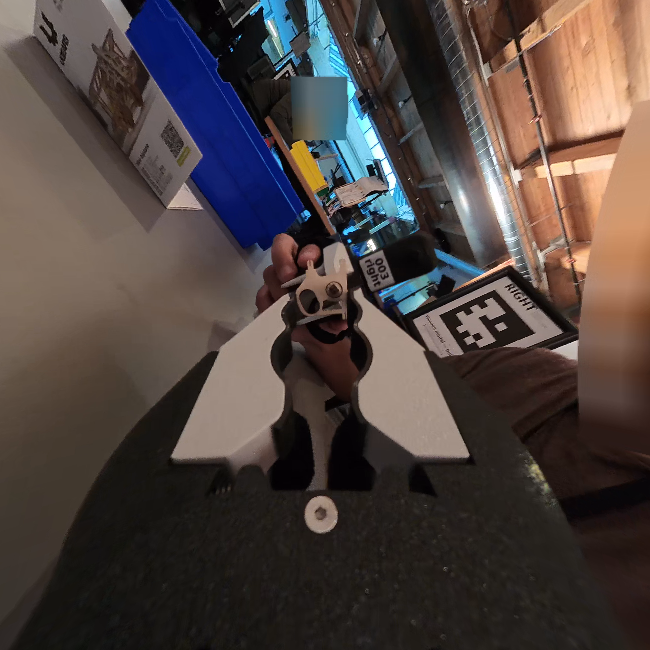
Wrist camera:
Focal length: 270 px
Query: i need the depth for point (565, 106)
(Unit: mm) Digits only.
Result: 2842
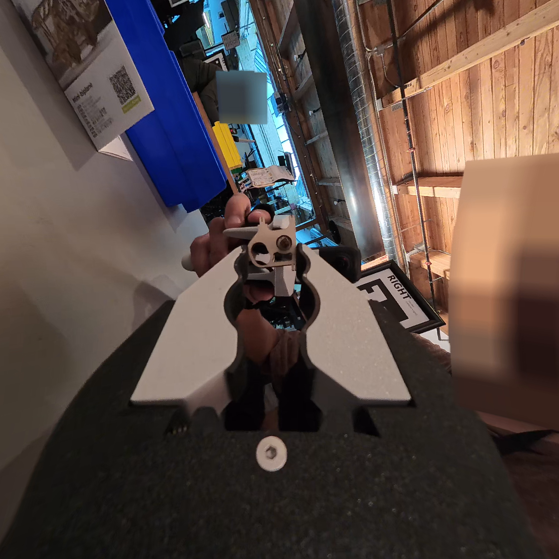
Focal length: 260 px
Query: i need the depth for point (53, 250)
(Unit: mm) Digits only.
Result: 153
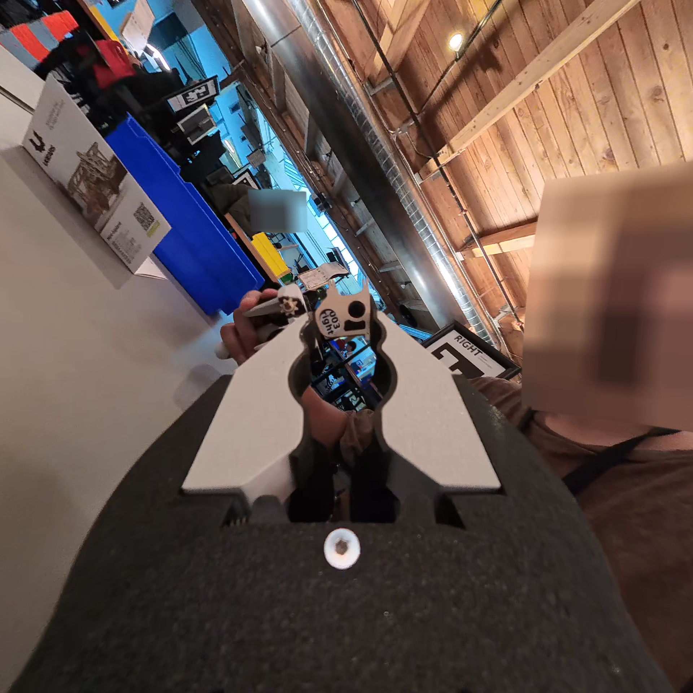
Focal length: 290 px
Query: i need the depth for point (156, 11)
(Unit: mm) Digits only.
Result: 4792
